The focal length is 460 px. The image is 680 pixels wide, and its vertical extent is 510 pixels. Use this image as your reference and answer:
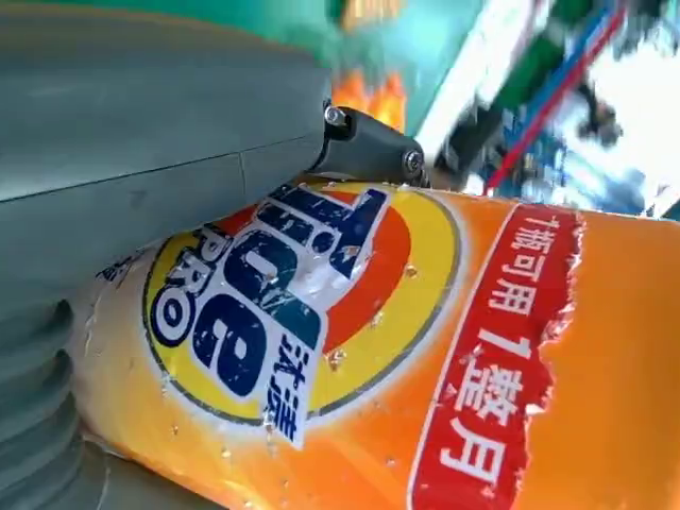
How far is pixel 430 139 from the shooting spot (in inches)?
40.89

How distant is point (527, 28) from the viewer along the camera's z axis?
1.11 meters

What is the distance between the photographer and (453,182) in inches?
47.06

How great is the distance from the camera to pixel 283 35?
433mm
